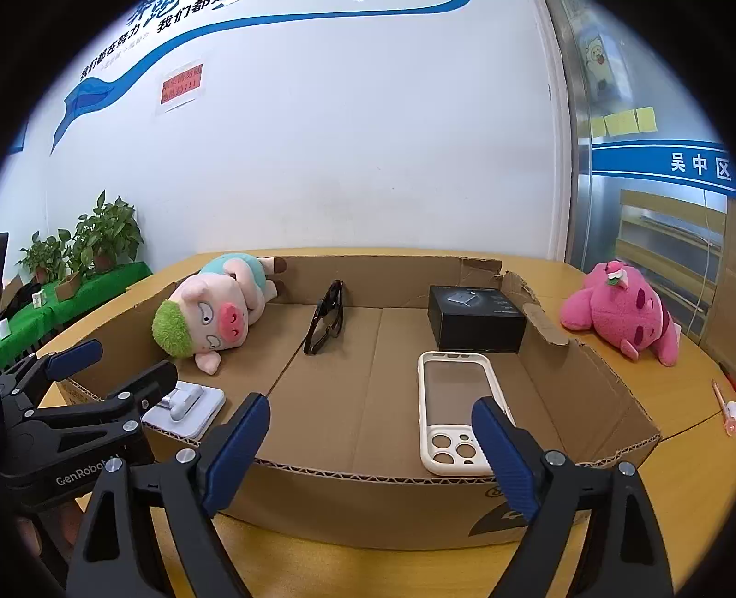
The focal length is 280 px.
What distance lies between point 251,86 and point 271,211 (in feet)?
1.624

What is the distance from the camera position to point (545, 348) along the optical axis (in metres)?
0.234

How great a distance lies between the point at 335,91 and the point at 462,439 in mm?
975

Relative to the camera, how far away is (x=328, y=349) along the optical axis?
323mm

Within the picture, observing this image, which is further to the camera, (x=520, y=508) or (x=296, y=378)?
(x=296, y=378)

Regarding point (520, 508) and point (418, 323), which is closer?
point (520, 508)

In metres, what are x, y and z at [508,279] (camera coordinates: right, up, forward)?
(0.199, 0.030, 0.367)

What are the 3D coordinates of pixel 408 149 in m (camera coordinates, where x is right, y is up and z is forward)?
(0.124, 0.469, 0.796)

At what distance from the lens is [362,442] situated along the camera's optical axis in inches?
7.59

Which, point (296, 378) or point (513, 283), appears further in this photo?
point (513, 283)

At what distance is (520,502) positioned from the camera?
2.22 inches

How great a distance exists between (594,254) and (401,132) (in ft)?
2.511

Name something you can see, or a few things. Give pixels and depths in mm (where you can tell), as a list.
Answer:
- white phone case [454, 409]: 222 mm
- pink pen [726, 409]
- pink plush [622, 313]

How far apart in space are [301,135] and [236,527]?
97.3cm

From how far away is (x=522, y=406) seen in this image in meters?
0.219

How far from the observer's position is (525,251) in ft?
2.857

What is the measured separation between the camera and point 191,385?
0.697 ft

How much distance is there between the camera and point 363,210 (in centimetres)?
88.2
